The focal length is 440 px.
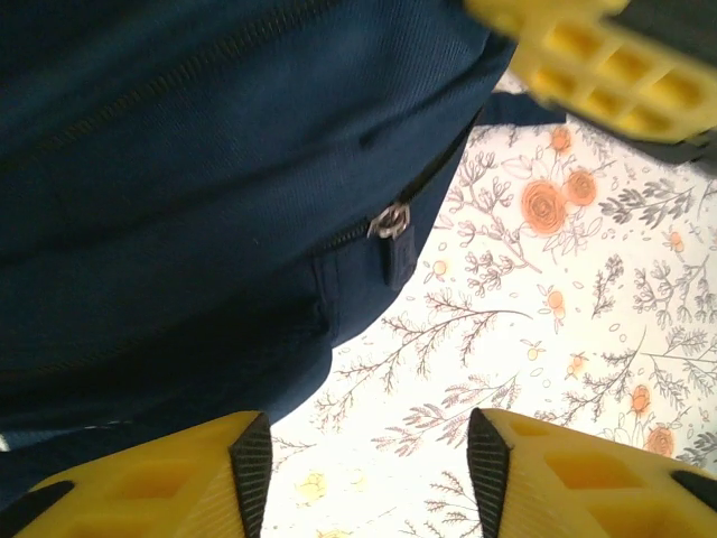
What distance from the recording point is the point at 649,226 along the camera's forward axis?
1.126 ft

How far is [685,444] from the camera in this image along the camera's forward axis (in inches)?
13.10

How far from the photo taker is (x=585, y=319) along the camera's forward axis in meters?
0.31

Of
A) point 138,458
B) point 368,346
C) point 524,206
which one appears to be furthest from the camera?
point 524,206

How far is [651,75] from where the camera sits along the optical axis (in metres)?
0.09

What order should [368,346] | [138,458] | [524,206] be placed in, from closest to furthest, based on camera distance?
[138,458]
[368,346]
[524,206]

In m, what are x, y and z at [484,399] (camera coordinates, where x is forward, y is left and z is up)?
(0.273, -0.077, -0.082)

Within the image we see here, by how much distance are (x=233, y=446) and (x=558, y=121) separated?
326 mm

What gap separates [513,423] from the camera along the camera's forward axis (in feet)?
0.27

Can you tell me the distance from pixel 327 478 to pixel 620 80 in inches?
8.73

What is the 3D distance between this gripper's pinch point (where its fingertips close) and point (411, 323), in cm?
17.0

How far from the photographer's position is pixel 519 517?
67mm

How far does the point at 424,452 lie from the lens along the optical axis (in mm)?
255

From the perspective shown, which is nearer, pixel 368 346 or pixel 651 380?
pixel 368 346

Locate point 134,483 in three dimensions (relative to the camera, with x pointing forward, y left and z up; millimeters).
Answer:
(68, 36, -34)

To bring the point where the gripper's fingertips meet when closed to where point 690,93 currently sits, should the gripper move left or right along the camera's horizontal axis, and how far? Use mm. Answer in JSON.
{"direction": "right", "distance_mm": 64}

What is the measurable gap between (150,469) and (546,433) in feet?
0.22

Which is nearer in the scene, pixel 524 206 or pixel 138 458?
pixel 138 458

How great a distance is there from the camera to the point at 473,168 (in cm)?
28.9

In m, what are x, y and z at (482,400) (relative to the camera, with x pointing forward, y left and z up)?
(0.273, -0.075, -0.082)

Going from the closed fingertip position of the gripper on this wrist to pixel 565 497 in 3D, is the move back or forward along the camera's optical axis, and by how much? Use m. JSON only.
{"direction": "back", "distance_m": 0.036}

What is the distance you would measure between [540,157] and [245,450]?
0.30 meters

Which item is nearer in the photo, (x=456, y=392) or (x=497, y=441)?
(x=497, y=441)

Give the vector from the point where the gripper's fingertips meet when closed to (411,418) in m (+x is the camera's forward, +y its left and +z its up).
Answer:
(0.161, -0.027, -0.053)

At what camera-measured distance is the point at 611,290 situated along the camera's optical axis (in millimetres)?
321

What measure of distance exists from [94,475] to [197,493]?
1.8 centimetres

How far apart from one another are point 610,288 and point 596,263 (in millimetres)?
21
